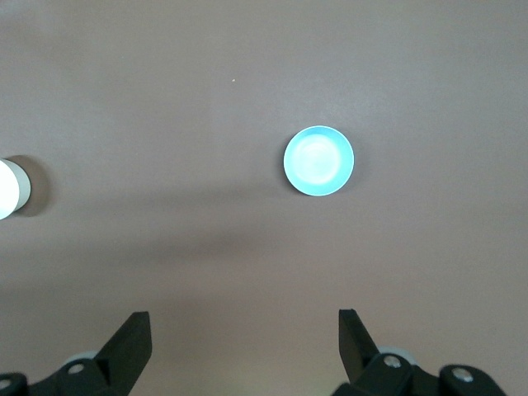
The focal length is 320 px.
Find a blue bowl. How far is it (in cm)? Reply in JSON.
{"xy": [319, 161], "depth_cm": 57.9}
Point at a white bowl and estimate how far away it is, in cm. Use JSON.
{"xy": [10, 188], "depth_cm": 54.8}
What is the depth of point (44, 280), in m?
0.64
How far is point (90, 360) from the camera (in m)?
0.11
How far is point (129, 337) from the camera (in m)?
0.13
